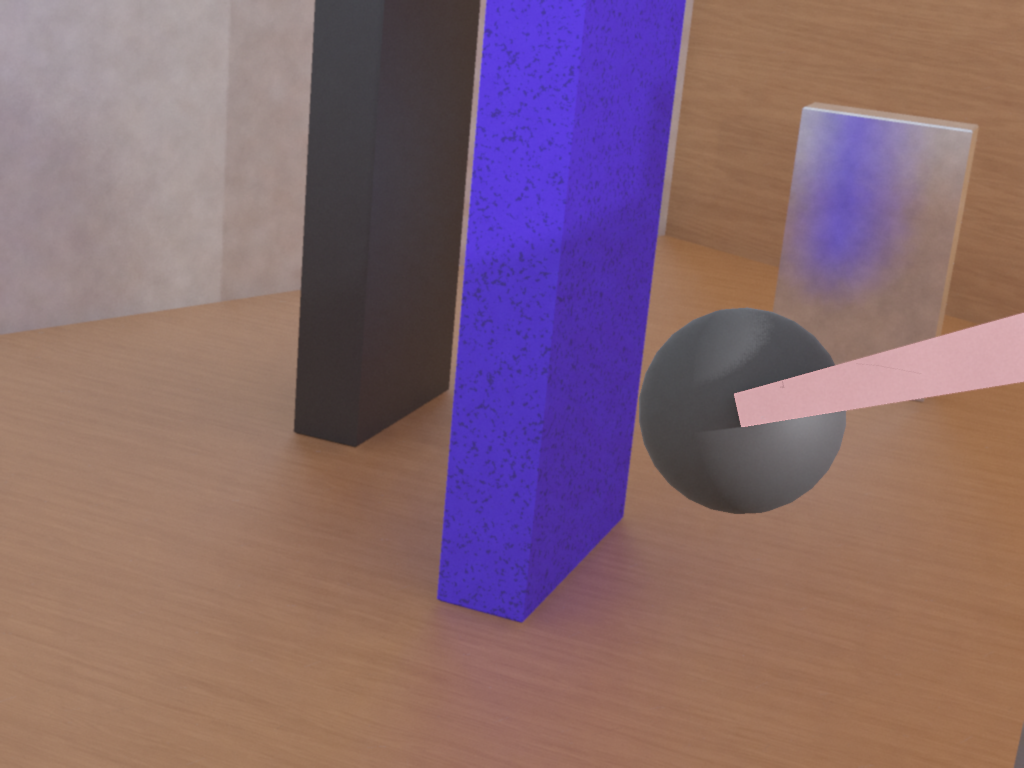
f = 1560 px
<question>How far does pixel column 378, row 88 lie from the point of view of this shot? Use m. Just the number.</question>
<answer>2.80</answer>
<question>The ball @ column 709, row 420 and pixel column 623, row 399: which is further from the camera?</question>
<answer>pixel column 623, row 399</answer>
<question>depth from camera for pixel column 63, row 354
Use m. Just the number.</question>
<answer>3.39</answer>
<question>At what distance from the camera does pixel column 780, row 646 appear? Use m. Just the number.</question>
<answer>2.38</answer>
<question>distance pixel column 780, row 646 and the ball @ column 709, row 420
Use m. Just the number.</question>
<answer>2.11</answer>
<question>Pixel column 986, row 501: less than 5.7 m from camera?</question>
<answer>yes</answer>
<question>Please verify whether the lens is less than 0.2 m from pixel column 947, row 343.</question>
<answer>no</answer>
<question>Please tell me the depth of pixel column 666, row 382 as seen from the camera. Use m. Just the number.</question>
<answer>0.34</answer>
